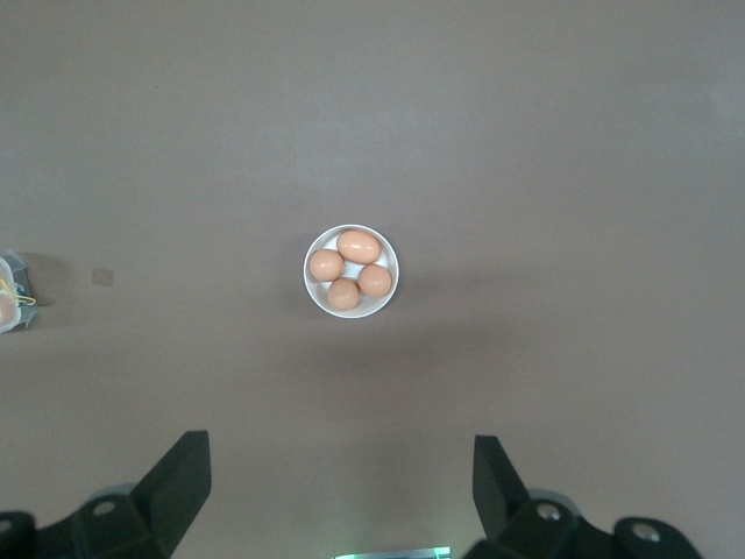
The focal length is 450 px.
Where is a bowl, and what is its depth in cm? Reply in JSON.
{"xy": [368, 305], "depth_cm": 58.3}
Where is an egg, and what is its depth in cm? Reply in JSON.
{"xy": [357, 245], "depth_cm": 56.5}
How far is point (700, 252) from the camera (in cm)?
61.5
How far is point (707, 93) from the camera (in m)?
0.577
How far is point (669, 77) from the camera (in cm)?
57.3
